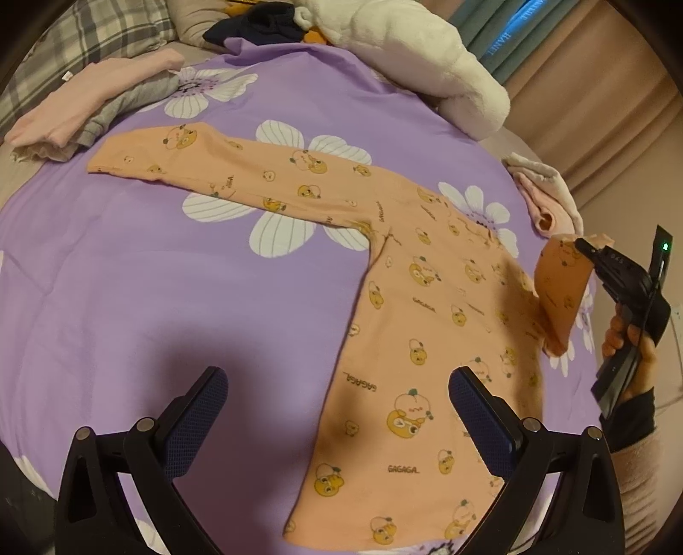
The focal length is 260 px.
Is the spot at pixel (x=166, y=204) more distant from the camera than 4.9 inches?
A. No B. Yes
Answer:
B
does the spot at pixel (x=347, y=237) sit closer to the lens than the spot at pixel (x=284, y=349) does
A. No B. Yes
Answer:
A
Am I right that the spot at pixel (x=334, y=161) is closer to the camera than the spot at pixel (x=136, y=197), or not?
A. No B. Yes
Answer:
A
Of the spot at pixel (x=532, y=239) and the spot at pixel (x=206, y=97), which sits deeper in the scene?
A. the spot at pixel (x=532, y=239) B. the spot at pixel (x=206, y=97)
Answer:
A
Next, the distance between the spot at pixel (x=532, y=239) and the spot at pixel (x=347, y=237).
A. 19.9 inches B. 42.2 inches
Answer:
A
